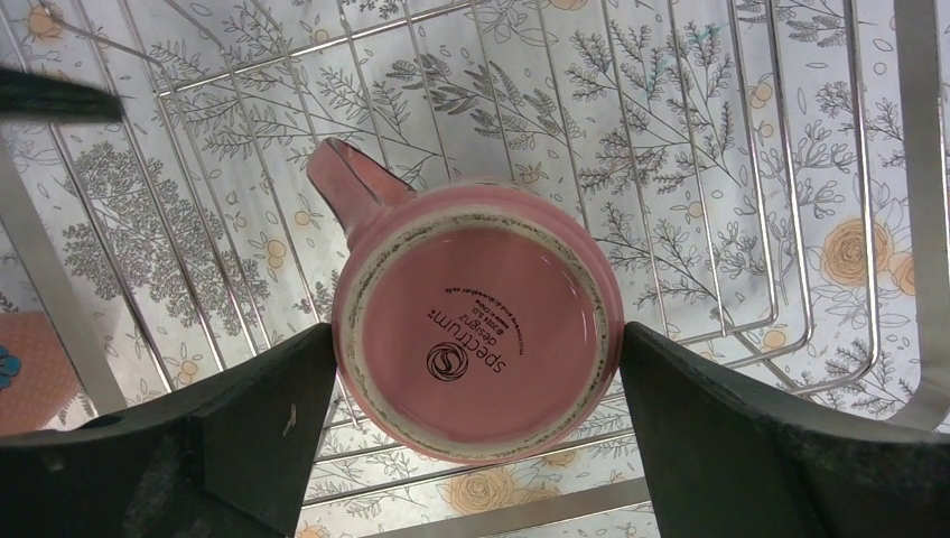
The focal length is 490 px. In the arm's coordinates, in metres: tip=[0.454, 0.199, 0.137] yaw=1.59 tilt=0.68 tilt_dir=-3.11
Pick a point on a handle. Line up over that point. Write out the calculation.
Handle: at (342, 185)
Where the gripper would land: (477, 334)
Offset right in the image: about -0.049 m
Offset up in the image: about 0.045 m
Image right, in the arm's axes = (cos(yaw), sin(yaw)) = (cos(1.59), sin(1.59)) = (-0.019, 1.000)
Image up, in the arm's axes = (-sin(yaw), cos(yaw)) = (-1.000, -0.019)
Move = offset right * image right + offset up * image up = -0.049 * (-0.019, 1.000) + 0.045 * (-1.000, -0.019) = (-0.044, -0.050) m
Goal = tip + move = (0.454, 0.199) + (-0.044, -0.050) = (0.410, 0.149) m
Distance to move = sqrt((-0.044)^2 + (-0.050)^2) = 0.067 m
Lined up already (within 0.02 m)? 0.067 >= 0.02, so no
